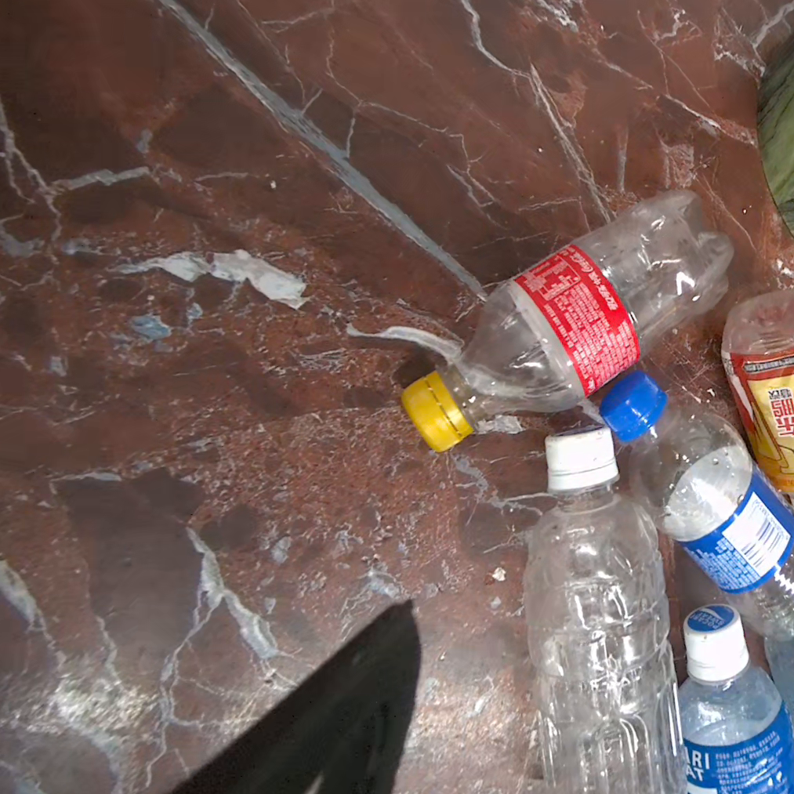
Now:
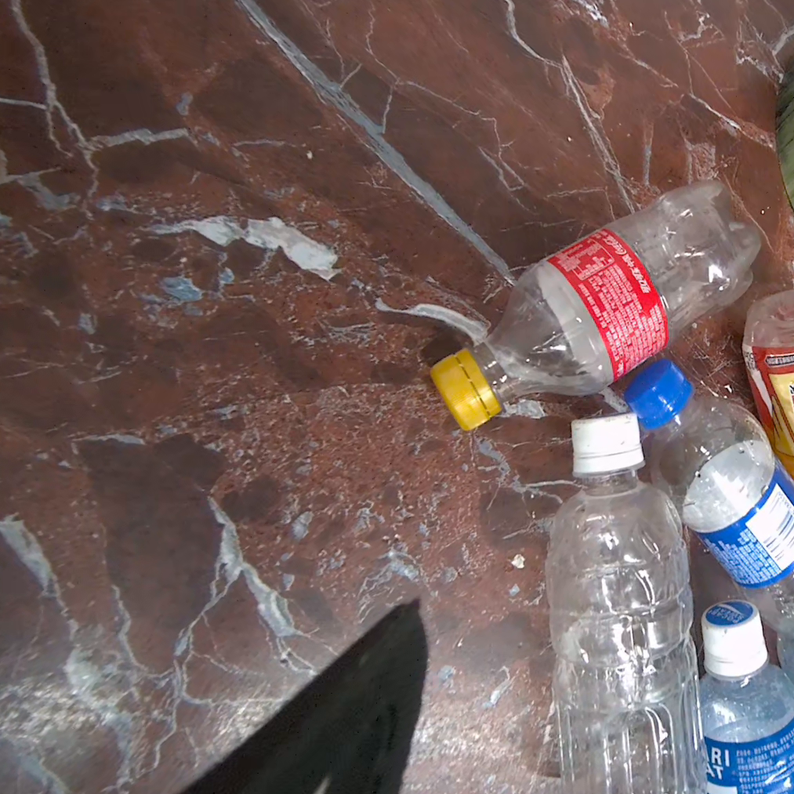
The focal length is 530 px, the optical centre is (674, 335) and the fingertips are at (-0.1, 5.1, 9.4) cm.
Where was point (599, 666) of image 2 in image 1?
[574, 680]
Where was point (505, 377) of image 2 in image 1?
[475, 397]
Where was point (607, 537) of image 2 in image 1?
[584, 551]
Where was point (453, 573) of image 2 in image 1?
[433, 589]
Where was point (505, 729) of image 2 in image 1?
[491, 736]
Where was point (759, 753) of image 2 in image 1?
[738, 756]
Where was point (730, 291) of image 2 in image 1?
[705, 300]
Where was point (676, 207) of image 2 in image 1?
[648, 217]
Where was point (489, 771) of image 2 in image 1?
[476, 777]
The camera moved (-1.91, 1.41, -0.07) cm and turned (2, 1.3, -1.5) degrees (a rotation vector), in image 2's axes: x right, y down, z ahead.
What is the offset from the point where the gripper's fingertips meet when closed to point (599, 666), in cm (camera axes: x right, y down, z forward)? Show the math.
Same point in image 1: (574, 680)
Lens distortion: small
Corrected for the turn = (574, 680) rotated by (-2, -1.3, 1.5) degrees = (549, 706)
Parallax in x = 549 - 599 = -50 px
Pixels from centre = 549 - 674 = -125 px
Depth = (focal length · move right - pixels from centre · move ahead) / parallax = (530 · (-1.91) - (-125) · (-0.07)) / (-50) = (-1012.3 - 8.75) / (-50) = -1021.05 / (-50) = 20.4 cm
Right of the camera ≈ -2.9 cm
Down from the camera ≈ 12.0 cm
From the fingertips = (right, down, depth) - fingertips = (-2.9, 12.0, 20.4) - (-0.1, 5.1, 9.4) = (-2.8, 6.9, 11.0) cm
Is that point where the fingertips would close? no
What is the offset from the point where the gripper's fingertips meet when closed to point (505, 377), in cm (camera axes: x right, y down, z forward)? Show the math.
Same point in image 1: (475, 397)
Lens distortion: small
Corrected for the turn = (475, 397) rotated by (-2, -1.3, 1.5) degrees = (458, 411)
Parallax in x = 458 - 505 = -47 px
Pixels from centre = 458 - 674 = -216 px
Depth = (focal length · move right - pixels from centre · move ahead) / parallax = (530 · (-1.91) - (-216) · (-0.07)) / (-47) = (-1012.3 - 15.12) / (-47) = -1027.42 / (-47) = 21.9 cm
Right of the camera = (x - centre x) · depth / focal length = (505 - 674) · 21.9 / 530 = -7.0 cm
Down from the camera = (y - centre y) · depth / focal length = (377 - 335) · 21.9 / 530 = 1.7 cm
From the fingertips = (right, down, depth) - fingertips = (-7.0, 1.7, 21.9) - (-0.1, 5.1, 9.4) = (-6.9, -3.4, 12.5) cm
Is that point where the fingertips would close? no
